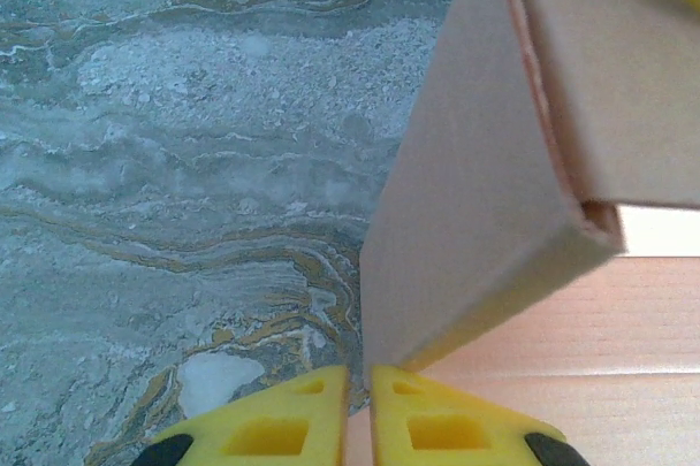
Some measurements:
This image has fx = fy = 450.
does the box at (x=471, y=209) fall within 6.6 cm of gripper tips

yes

